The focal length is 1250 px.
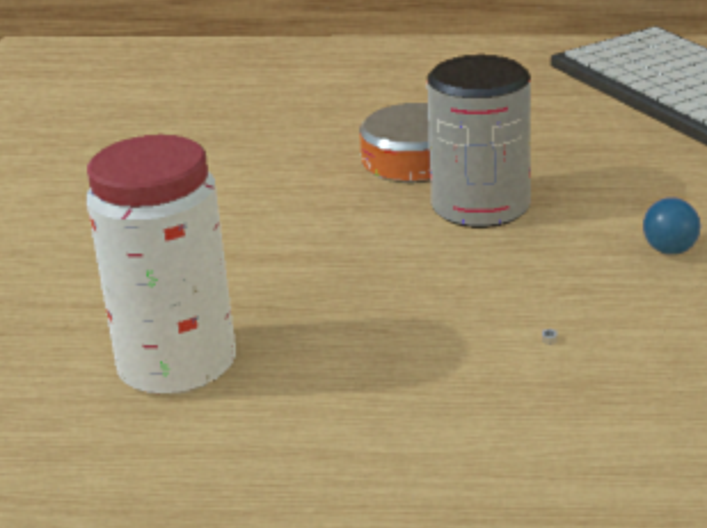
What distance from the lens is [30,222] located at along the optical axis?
95.5 cm

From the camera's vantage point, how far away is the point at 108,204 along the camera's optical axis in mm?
698

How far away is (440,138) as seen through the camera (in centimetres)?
87.8

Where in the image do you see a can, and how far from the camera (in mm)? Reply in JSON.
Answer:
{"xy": [396, 142], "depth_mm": 955}

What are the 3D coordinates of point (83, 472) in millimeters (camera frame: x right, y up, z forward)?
(-146, -112, 704)

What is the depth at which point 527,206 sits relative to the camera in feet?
2.993

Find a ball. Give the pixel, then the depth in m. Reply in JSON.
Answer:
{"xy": [671, 227], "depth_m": 0.830}

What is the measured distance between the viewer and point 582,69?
1.114 metres

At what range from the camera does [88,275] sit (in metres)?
0.883

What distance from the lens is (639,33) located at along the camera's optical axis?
46.23 inches

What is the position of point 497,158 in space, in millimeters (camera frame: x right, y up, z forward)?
(102, 74, 871)

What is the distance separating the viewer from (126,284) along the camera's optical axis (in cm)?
71.5
